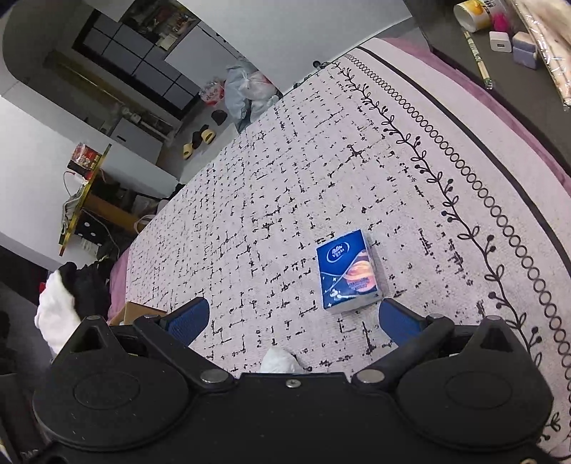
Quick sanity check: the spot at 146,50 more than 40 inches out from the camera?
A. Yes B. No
A.
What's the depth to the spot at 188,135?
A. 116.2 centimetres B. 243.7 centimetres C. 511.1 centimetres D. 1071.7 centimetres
B.
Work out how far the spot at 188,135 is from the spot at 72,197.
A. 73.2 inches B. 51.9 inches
A.
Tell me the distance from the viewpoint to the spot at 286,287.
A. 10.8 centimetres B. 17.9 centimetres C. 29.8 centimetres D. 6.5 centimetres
C.
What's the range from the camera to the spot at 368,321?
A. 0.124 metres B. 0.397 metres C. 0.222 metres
C.
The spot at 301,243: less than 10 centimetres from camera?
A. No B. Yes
A.
